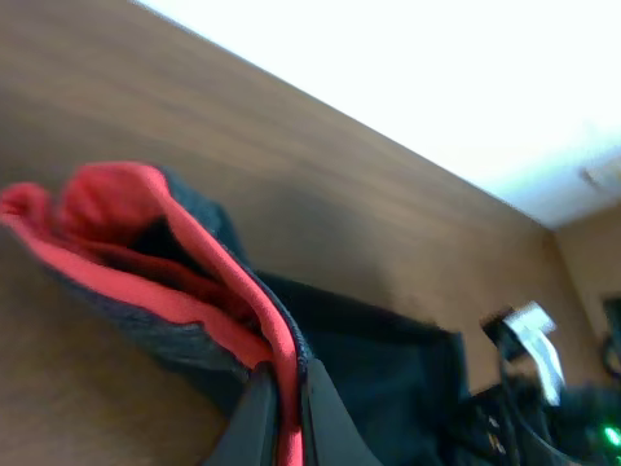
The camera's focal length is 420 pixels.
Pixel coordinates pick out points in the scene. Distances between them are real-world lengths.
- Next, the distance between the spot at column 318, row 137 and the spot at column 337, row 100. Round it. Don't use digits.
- Eight centimetres.
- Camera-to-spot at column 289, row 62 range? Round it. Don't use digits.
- Forty-six centimetres.
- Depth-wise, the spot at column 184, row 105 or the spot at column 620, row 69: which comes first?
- The spot at column 184, row 105.
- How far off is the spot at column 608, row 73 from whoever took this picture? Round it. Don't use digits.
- Fifty-six centimetres.
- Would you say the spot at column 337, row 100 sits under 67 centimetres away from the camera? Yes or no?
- Yes.
